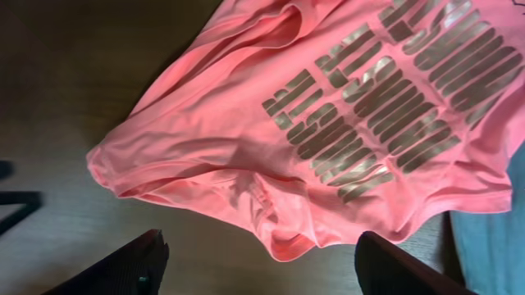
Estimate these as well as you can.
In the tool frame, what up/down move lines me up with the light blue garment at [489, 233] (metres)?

0.127 down

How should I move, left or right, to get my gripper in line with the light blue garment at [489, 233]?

right

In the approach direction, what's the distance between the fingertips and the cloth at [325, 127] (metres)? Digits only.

0.213

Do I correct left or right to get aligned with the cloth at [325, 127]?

right

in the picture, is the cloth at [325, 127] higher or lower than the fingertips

higher

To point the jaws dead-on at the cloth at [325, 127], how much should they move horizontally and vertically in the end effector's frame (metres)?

0.073 right and 0.035 down

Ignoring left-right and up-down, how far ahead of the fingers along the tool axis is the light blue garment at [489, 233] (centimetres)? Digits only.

14.4

